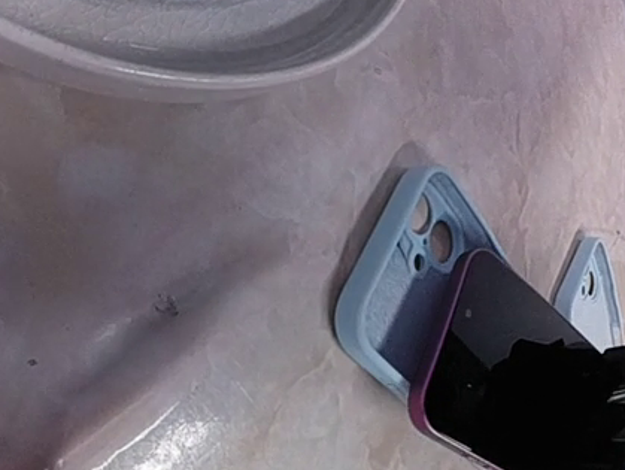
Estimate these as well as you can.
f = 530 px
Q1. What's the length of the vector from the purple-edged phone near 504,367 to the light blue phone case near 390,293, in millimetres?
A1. Approx. 55 millimetres.

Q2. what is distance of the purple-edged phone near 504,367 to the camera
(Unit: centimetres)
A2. Approx. 18.1 centimetres.

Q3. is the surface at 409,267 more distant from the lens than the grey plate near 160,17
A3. Yes.

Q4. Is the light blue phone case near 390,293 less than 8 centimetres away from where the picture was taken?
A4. No.

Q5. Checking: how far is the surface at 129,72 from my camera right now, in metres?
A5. Approx. 0.092 metres.

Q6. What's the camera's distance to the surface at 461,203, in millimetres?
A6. Approx. 195 millimetres.

